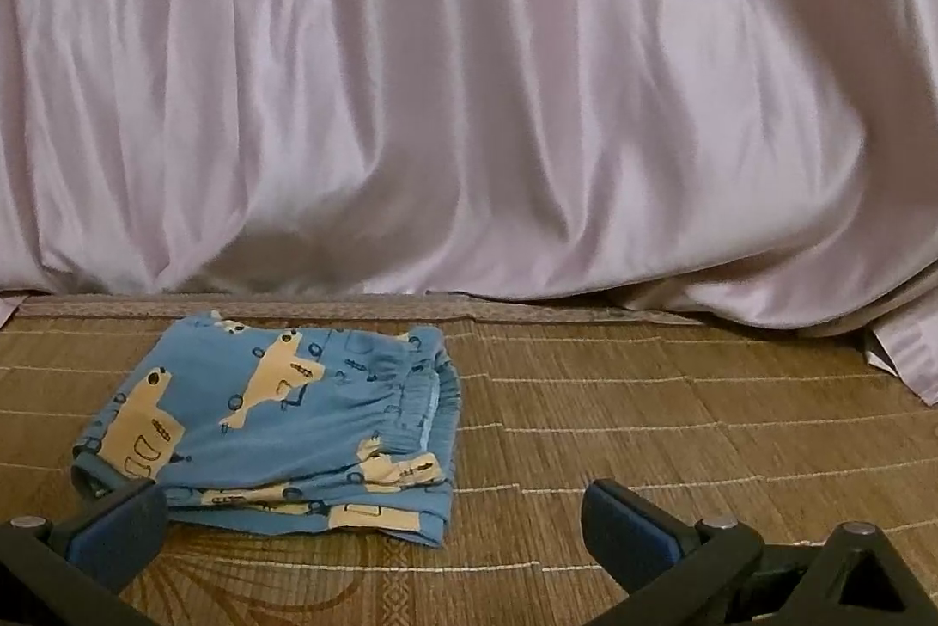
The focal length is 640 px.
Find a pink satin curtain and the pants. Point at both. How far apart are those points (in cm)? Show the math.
Pink satin curtain: pixel (368, 39), depth: about 45.1 cm
Pants: pixel (282, 426), depth: about 34.3 cm
Offset in the image plane: about 27.7 cm
Depth offset = 45.1 - 34.3 = 10.8 cm
Straight-line distance = sqrt(offset in the image plane^2 + depth offset^2) = sqrt(27.7^2 + 10.8^2) = 29.7 cm
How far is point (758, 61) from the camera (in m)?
0.407
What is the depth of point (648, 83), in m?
0.451
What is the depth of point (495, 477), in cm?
34.0
